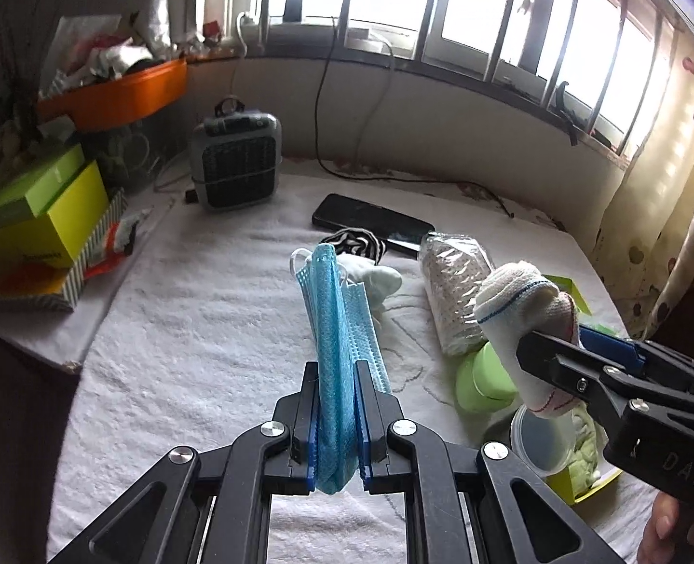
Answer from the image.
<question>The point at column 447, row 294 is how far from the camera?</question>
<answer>27.1cm</answer>
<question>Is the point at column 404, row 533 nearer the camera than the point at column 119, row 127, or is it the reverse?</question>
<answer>The point at column 404, row 533</answer>
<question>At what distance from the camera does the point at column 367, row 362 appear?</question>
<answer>11.5cm</answer>
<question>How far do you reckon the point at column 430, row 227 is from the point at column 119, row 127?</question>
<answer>51.0cm</answer>
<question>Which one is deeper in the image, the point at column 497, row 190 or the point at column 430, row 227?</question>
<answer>The point at column 497, row 190</answer>
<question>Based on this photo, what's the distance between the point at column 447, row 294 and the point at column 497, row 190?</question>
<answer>42.8cm</answer>
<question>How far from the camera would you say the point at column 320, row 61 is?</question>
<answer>41.4cm</answer>
